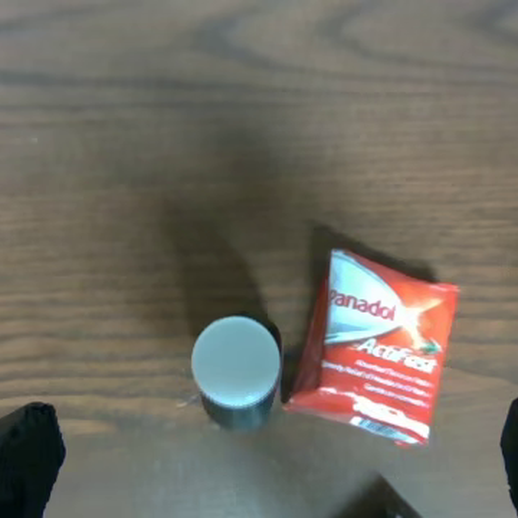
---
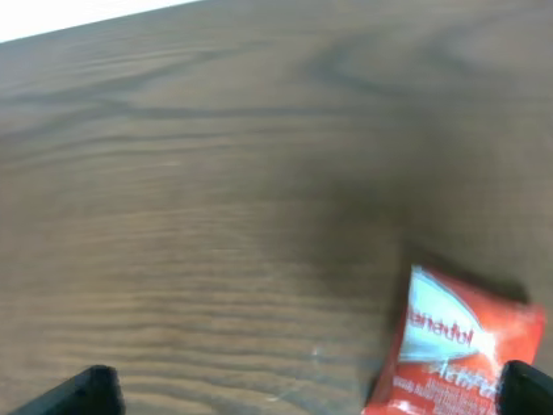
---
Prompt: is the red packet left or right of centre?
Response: right

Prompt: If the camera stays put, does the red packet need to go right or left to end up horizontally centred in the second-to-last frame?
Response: left

